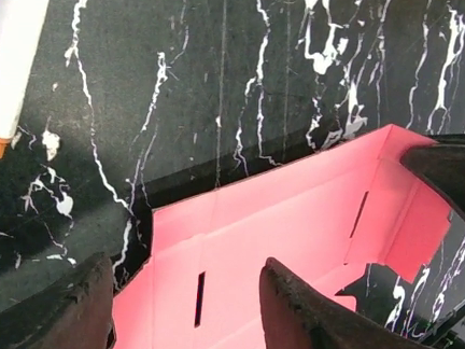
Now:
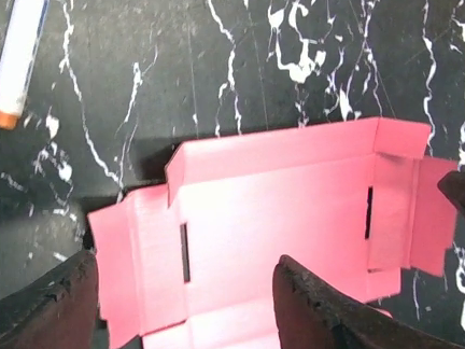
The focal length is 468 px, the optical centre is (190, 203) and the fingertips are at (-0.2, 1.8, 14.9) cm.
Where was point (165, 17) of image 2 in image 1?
out of view
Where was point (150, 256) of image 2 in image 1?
[165, 309]
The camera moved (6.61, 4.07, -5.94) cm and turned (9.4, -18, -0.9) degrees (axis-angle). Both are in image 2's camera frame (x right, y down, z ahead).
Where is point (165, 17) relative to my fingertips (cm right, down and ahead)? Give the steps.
In image 1: out of view, so can't triangulate
Depth: about 21.6 cm
Right of the camera = (x - centre x) * depth / focal length = (165 - 190) * 21.6 / 468 = -1.2 cm
Down from the camera = (y - centre y) * depth / focal length = (17 - 203) * 21.6 / 468 = -8.6 cm
From the fingertips = (right, down, depth) - fingertips = (-1.2, -8.6, 21.6) - (-0.2, 1.8, 14.9) = (-1.0, -10.4, 6.7) cm
Between the fingers? no
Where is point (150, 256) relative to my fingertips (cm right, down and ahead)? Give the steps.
In image 1: (165, 309)
Lens distortion: small
Corrected for the turn = (165, 309) rotated by (-9.4, 18, 0.9) degrees = (315, 400)
Shift in x = 315 - 150 = 165 px
Pixels from centre = 315 - 190 = 125 px
Depth = (focal length * move right - pixels from centre * move ahead) / shift = (468 * 6.61 - 125 * (-5.94)) / 165 = (3093.48 - (-742.5)) / 165 = 3835.98 / 165 = 23.2 cm
Right of the camera = (x - centre x) * depth / focal length = (150 - 190) * 23.2 / 468 = -2.0 cm
Down from the camera = (y - centre y) * depth / focal length = (256 - 203) * 23.2 / 468 = 2.6 cm
From the fingertips = (right, down, depth) - fingertips = (-2.0, 2.6, 23.2) - (-0.2, 1.8, 14.9) = (-1.8, 0.8, 8.3) cm
Between the fingers? no
